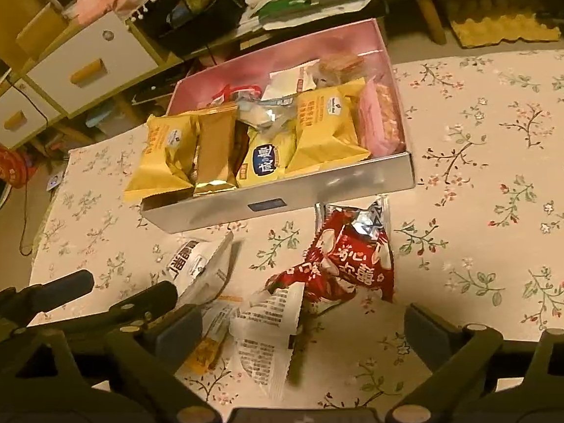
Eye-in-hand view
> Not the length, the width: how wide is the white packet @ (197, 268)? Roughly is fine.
5 centimetres
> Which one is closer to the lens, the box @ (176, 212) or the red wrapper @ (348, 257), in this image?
the red wrapper
